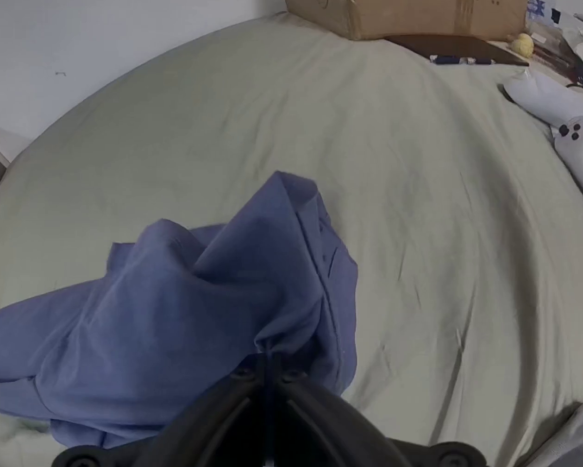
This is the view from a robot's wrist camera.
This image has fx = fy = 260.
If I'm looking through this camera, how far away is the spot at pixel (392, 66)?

0.316 m.

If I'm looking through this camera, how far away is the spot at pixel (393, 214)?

0.179 m.

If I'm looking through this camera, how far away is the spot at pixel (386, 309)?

0.144 m.

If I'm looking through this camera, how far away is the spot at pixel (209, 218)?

0.207 m.

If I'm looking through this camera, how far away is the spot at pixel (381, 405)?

0.115 m.

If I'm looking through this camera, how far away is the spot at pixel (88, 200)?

0.272 m.

